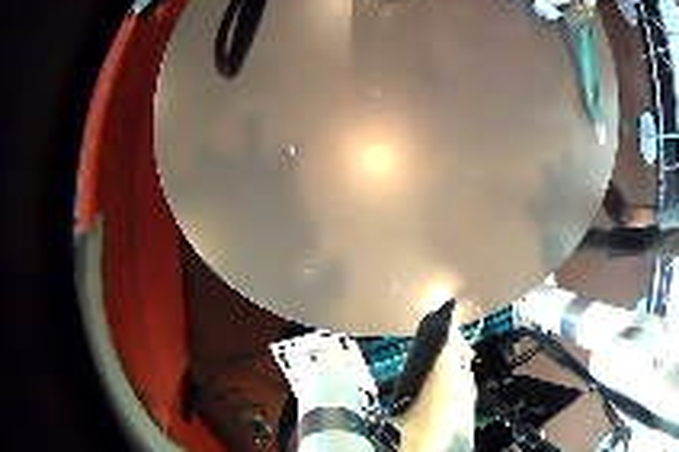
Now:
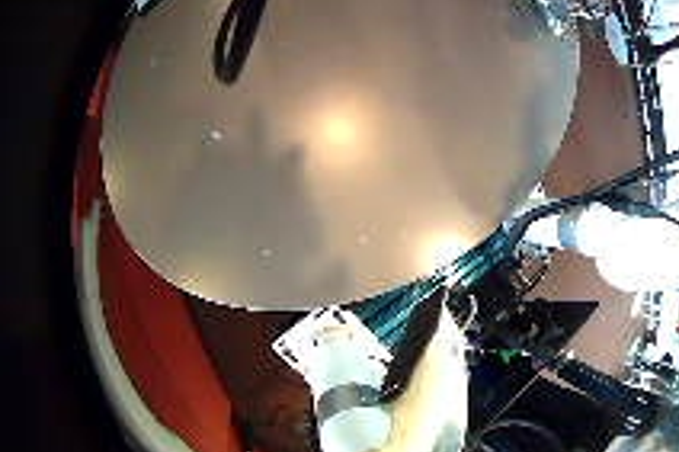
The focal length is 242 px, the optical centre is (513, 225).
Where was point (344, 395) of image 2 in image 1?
[333, 416]
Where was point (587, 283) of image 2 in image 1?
[575, 373]
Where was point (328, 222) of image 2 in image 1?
[369, 263]
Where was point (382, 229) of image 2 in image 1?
[413, 282]
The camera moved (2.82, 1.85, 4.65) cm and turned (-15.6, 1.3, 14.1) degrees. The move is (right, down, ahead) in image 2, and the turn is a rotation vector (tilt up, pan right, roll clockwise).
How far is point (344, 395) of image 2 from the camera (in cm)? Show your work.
Same point in image 1: (333, 416)
Lens distortion: too large to triangulate
Depth by eye ~ 19.3 cm
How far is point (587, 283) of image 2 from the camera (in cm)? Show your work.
Same point in image 1: (575, 373)
Lens distortion: too large to triangulate
Depth by eye ~ 232.6 cm
